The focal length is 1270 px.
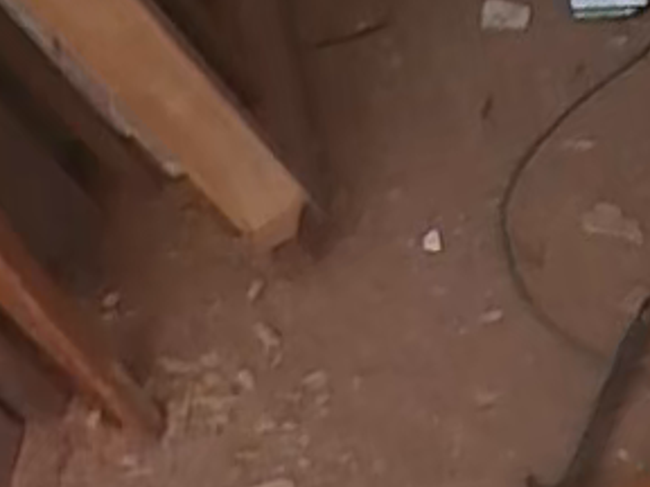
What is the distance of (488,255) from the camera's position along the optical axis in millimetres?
1712

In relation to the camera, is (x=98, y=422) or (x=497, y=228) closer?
(x=98, y=422)

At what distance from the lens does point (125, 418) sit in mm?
1574

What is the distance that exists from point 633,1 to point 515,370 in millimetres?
796

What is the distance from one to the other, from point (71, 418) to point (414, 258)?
0.494 m

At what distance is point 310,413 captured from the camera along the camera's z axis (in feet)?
5.212

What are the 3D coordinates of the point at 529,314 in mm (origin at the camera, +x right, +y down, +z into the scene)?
(269, 94, 1666)

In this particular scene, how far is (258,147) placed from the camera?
1668 mm

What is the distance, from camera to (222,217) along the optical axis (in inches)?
68.62

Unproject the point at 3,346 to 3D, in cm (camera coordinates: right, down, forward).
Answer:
(-36.9, 11.8, 149.1)

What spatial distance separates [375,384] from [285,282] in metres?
0.188

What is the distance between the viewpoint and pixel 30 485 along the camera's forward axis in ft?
5.231

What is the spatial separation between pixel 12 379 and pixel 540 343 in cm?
65.9

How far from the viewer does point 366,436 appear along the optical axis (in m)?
1.568

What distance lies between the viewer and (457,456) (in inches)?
60.61

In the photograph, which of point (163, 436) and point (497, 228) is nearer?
point (163, 436)

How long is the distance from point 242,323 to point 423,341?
0.236m

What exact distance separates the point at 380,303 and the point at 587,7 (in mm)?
754

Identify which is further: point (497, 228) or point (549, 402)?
point (497, 228)

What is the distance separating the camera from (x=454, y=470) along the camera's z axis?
1.531 m

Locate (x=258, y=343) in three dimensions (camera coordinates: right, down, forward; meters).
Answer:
(-0.085, 0.130, 1.650)
